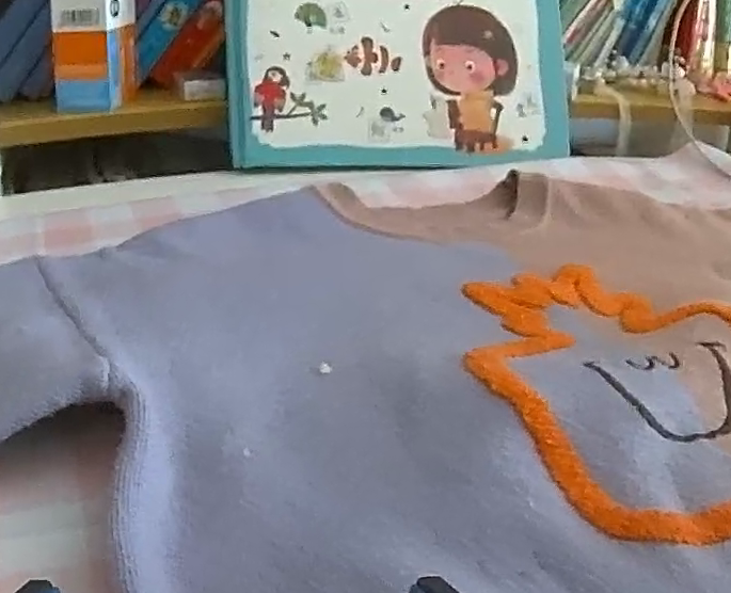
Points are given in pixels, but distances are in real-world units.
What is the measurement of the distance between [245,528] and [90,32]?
38.9 cm

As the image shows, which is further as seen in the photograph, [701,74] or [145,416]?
[701,74]

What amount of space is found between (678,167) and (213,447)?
49.3 cm

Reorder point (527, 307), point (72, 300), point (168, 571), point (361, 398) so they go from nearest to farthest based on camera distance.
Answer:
point (168, 571) < point (361, 398) < point (72, 300) < point (527, 307)

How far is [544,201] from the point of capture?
1.506ft

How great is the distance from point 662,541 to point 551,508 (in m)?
0.035

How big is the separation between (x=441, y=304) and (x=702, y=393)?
0.117 metres

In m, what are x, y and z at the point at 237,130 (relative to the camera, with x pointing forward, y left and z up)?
(0.507, 0.080, 0.108)

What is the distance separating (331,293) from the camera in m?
0.339

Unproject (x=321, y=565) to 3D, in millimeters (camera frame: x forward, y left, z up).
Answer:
(194, 10, -68)

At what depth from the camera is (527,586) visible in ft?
0.637

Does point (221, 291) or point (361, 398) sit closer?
point (361, 398)

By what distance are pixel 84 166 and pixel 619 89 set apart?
0.452 metres

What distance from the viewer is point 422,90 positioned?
53.6 centimetres

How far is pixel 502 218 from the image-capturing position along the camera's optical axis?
450mm

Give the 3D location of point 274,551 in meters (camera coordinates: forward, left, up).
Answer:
(0.196, 0.022, -0.065)

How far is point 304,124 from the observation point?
51.5 centimetres

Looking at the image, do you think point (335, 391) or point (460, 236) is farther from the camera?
point (460, 236)

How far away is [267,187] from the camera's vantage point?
1.604ft

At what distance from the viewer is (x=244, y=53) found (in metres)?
0.503

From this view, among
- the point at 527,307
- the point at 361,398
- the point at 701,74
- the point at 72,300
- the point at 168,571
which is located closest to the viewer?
the point at 168,571

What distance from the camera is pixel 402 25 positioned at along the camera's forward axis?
530 millimetres

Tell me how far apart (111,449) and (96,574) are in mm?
55
